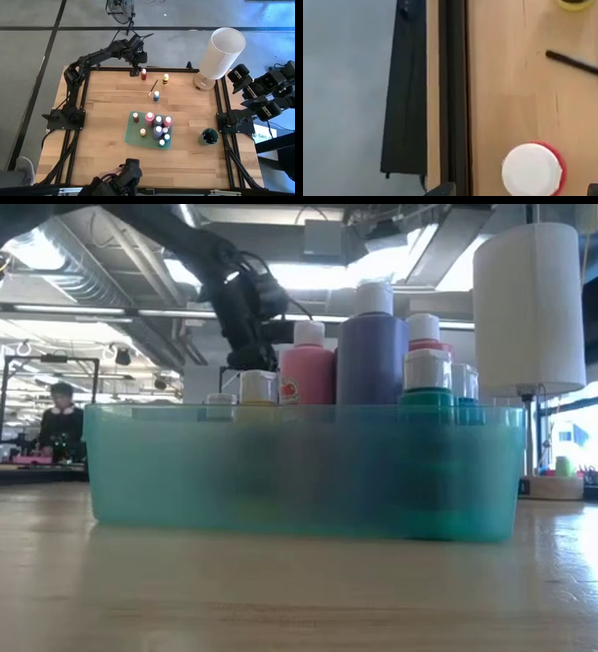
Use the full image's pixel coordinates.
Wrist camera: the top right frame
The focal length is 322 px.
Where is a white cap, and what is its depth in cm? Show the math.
Location: (535, 171)
Opposite edges: (501, 172), (565, 172)
Apparent size = 565 - 501 = 64 px
True size ≈ 3.0 cm
Depth = focal length · true size / apparent size = 322 · 3.0 / 64 = 15.1 cm
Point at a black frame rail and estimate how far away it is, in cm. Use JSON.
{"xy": [453, 69], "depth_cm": 25.2}
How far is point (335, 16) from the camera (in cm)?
130.7
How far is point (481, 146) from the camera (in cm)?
25.2
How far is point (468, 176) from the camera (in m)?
0.247
